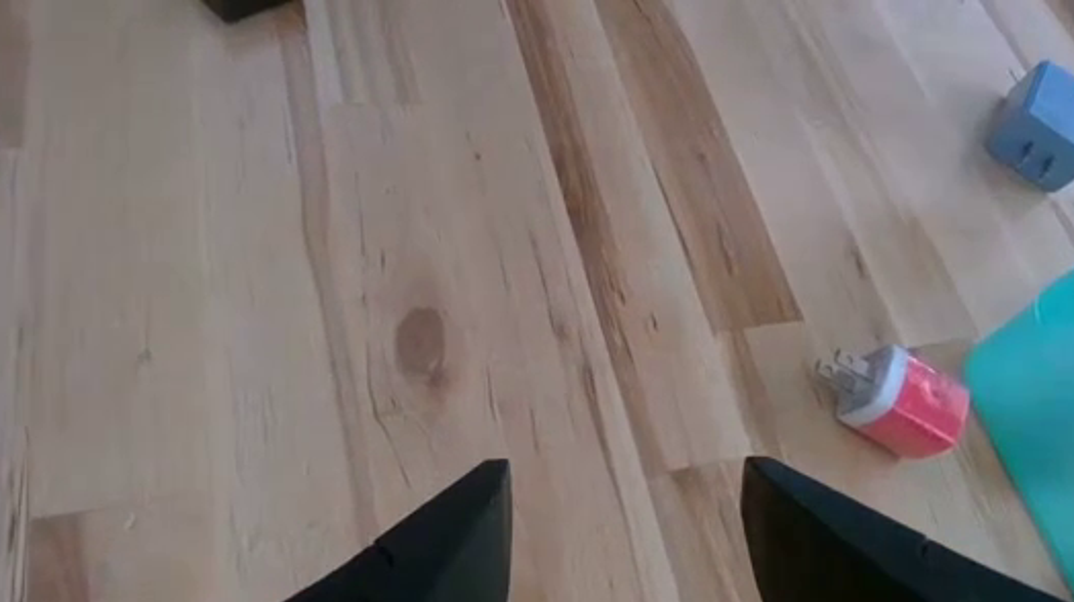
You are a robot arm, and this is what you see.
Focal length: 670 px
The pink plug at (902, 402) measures 3.2 centimetres across.
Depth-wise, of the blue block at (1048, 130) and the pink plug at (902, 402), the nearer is the pink plug.
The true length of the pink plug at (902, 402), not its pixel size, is 5.1 centimetres.
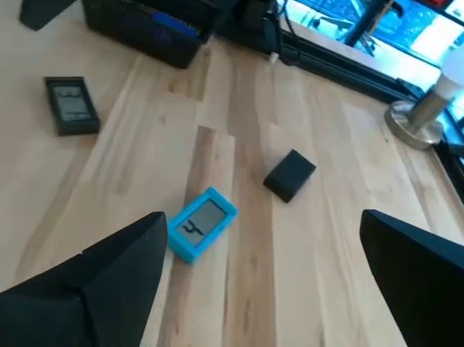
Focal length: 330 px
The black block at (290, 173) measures 3.4 centimetres across.
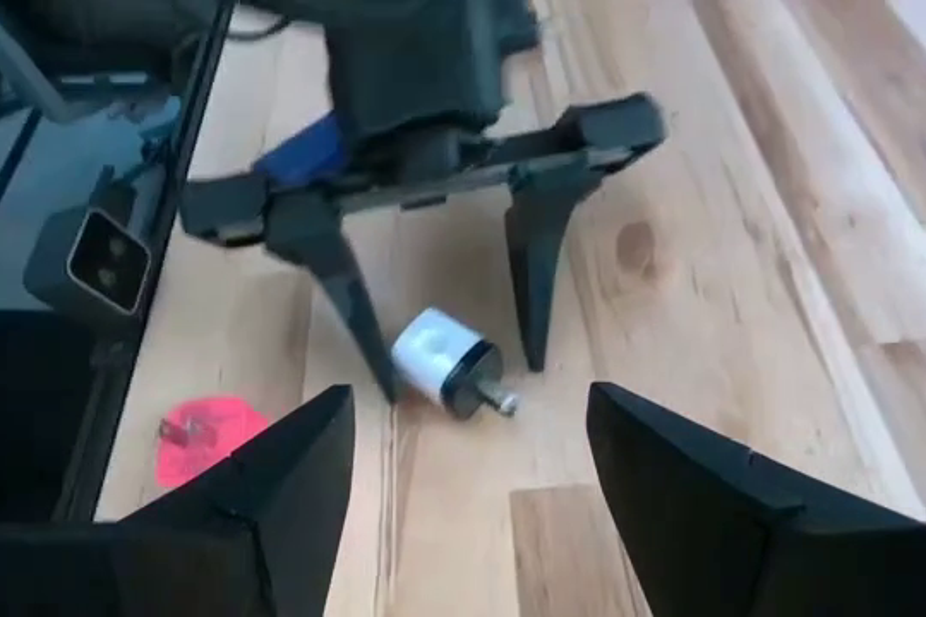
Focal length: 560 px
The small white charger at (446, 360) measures 2.8 centimetres across.
